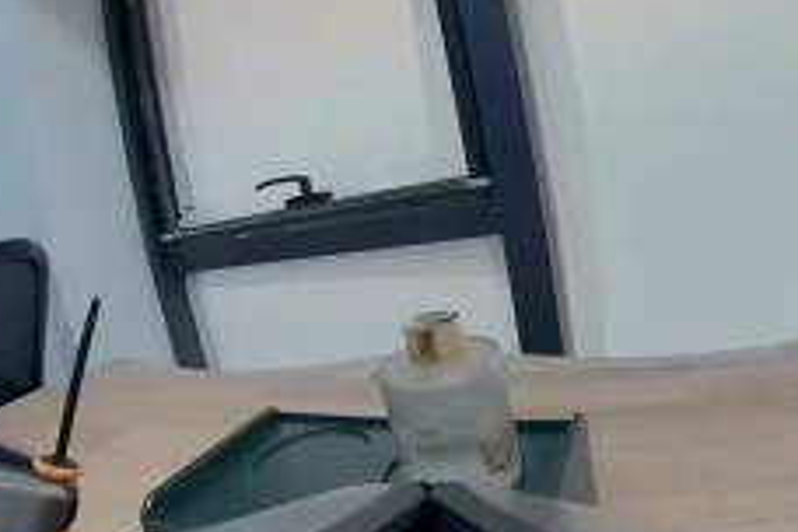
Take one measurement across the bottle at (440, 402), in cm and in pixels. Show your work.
Actual size ≈ 5.6 cm
Edge pixels: (391, 411), (505, 392)
Size in the image = √((505 − 391)² + (411 − 392)²) = 116 px
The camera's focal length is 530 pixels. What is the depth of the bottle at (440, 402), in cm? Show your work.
Distance from the camera = focal length × actual size ÷ size in the image = 530 × 5.6 ÷ 116 = 25.6 cm
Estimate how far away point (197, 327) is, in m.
1.209
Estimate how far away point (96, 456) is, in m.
0.495
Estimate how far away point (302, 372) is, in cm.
67.3
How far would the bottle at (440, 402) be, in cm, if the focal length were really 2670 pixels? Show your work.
Distance from the camera = focal length × actual size ÷ size in the image = 2670 × 5.6 ÷ 116 = 128.9 cm
